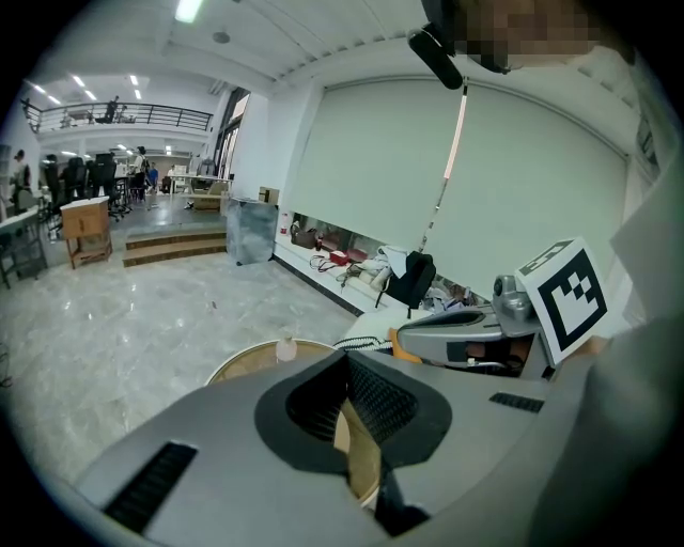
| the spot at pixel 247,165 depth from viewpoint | 227.9 cm |
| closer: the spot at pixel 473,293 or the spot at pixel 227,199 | the spot at pixel 473,293 |
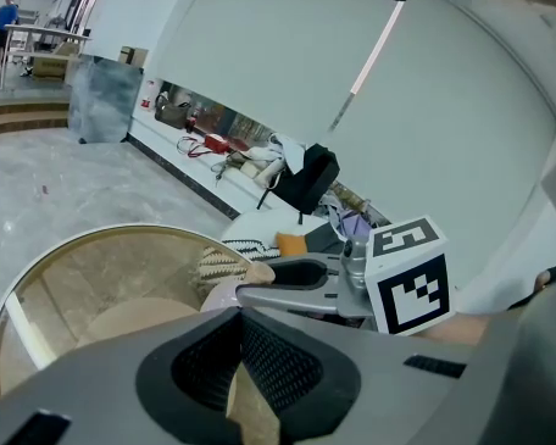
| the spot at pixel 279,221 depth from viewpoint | 110.3 cm |
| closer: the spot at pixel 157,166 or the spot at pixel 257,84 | the spot at pixel 257,84 |
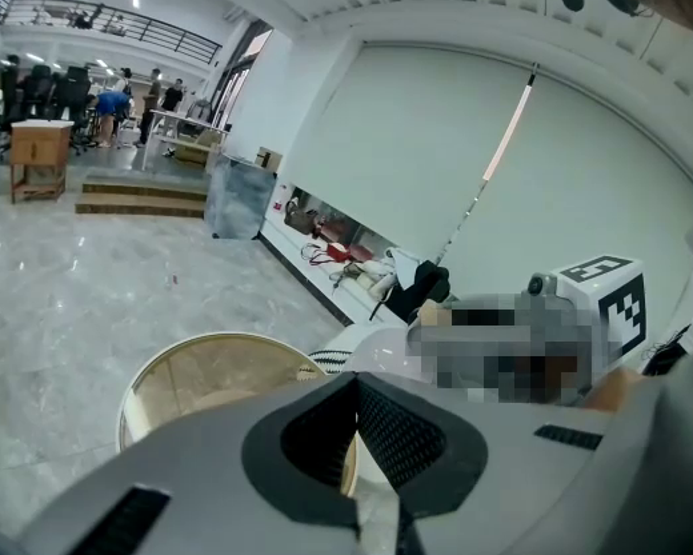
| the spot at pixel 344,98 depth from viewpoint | 161.3 cm |
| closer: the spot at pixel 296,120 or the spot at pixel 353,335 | the spot at pixel 353,335 |
